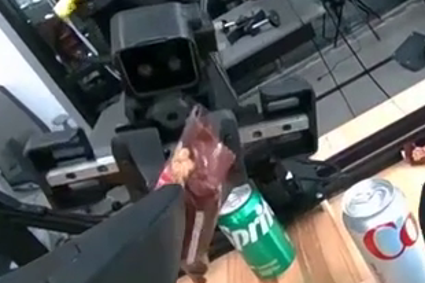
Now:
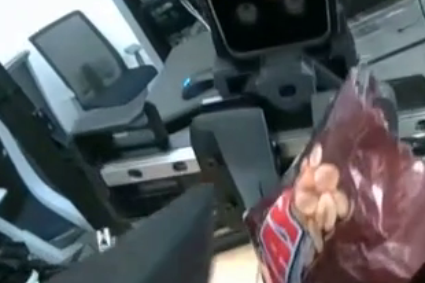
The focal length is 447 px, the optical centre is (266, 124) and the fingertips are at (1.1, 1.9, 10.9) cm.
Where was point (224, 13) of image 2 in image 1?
[130, 69]
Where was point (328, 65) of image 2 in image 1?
[197, 99]
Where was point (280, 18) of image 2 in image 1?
[166, 72]
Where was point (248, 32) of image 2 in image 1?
[146, 80]
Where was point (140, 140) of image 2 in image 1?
[74, 153]
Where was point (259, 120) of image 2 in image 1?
[155, 134]
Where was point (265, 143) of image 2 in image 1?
[159, 149]
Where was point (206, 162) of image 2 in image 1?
[122, 163]
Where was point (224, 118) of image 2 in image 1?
[132, 135]
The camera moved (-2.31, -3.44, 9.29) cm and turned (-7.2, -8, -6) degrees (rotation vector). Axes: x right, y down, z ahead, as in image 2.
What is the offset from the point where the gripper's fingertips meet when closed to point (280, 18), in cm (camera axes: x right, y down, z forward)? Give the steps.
In image 1: (166, 72)
Lens distortion: small
Corrected for the turn = (166, 72) rotated by (7.2, 8, 6) degrees = (237, 9)
Shift in x = 237 - 280 = -43 px
Pixels from centre = 237 - 266 = -29 px
Depth = (focal length · move right - pixels from centre · move ahead) / shift = (447 · (-2.31) - (-29) · 9.29) / (-43) = (-1032.57 - (-269.41)) / (-43) = -763.16 / (-43) = 17.7 cm
Right of the camera = (x - centre x) · depth / focal length = (280 - 266) · 17.7 / 447 = 0.6 cm
Down from the camera = (y - centre y) · depth / focal length = (18 - 124) · 17.7 / 447 = -4.2 cm
From the fingertips = (right, down, depth) - fingertips = (0.6, -4.2, 17.7) - (1.1, 1.9, 10.9) = (-0.5, -6.1, 6.8) cm
Between the fingers? no
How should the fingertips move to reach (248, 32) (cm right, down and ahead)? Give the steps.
In image 1: (146, 80)
Lens distortion: small
Corrected for the turn = (146, 80) rotated by (7.2, 8, 6) degrees = (217, 15)
Shift in x = 217 - 248 = -31 px
Pixels from centre = 217 - 266 = -49 px
Depth = (focal length · move right - pixels from centre · move ahead) / shift = (447 · (-2.31) - (-49) · 9.29) / (-31) = (-1032.57 - (-455.21)) / (-31) = -577.36 / (-31) = 18.6 cm
Right of the camera = (x - centre x) · depth / focal length = (248 - 266) · 18.6 / 447 = -0.7 cm
Down from the camera = (y - centre y) · depth / focal length = (32 - 124) · 18.6 / 447 = -3.8 cm
From the fingertips = (right, down, depth) - fingertips = (-0.7, -3.8, 18.6) - (1.1, 1.9, 10.9) = (-1.8, -5.7, 7.7) cm
Between the fingers? no
